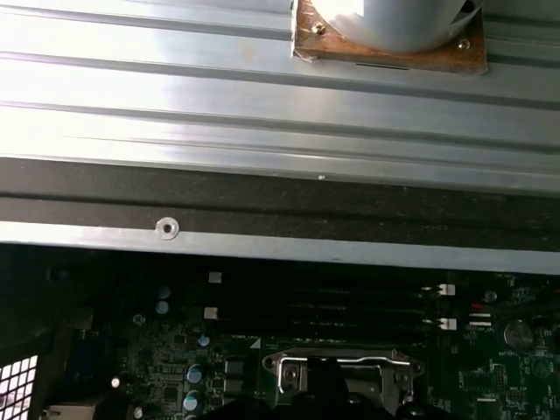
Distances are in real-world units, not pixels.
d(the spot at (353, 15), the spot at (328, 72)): 1.7 inches
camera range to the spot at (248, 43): 10.9 inches
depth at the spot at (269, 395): 8.2 inches
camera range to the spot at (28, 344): 6.3 inches
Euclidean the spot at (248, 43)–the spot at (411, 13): 4.9 inches
